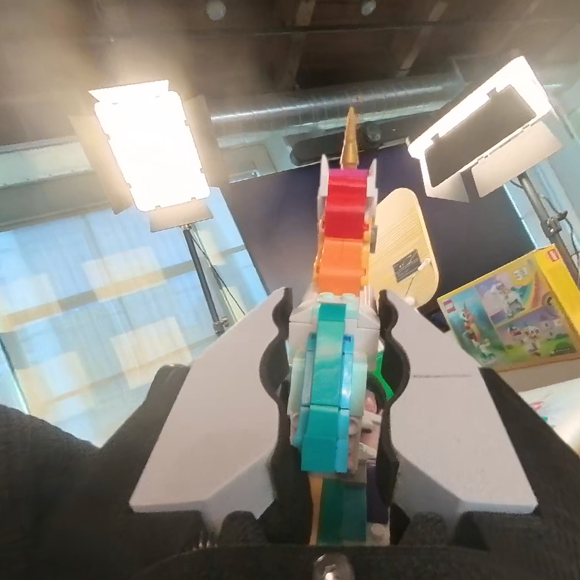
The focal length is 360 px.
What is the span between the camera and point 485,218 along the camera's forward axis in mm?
2101

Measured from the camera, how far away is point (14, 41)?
7.451ft

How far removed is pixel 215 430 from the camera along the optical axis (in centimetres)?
7.7

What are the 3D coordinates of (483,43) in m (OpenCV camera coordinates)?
(1.942, -2.387, 3.613)

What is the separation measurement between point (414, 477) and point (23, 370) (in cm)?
332.7

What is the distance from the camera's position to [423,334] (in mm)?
101

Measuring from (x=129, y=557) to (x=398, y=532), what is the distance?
0.108m

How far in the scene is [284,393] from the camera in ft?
0.408

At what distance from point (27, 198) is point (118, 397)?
162.3cm

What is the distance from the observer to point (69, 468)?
0.314 m

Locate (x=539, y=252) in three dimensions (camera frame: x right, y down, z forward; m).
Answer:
(0.310, -0.043, 0.415)

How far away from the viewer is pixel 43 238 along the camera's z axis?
3093 mm

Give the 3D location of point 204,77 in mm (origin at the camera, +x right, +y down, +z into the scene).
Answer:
(-627, -1638, 3189)

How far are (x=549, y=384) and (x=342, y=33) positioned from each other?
3.700 metres

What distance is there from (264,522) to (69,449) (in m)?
0.303

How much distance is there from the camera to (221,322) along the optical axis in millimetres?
1093

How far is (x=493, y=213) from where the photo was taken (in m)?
2.128
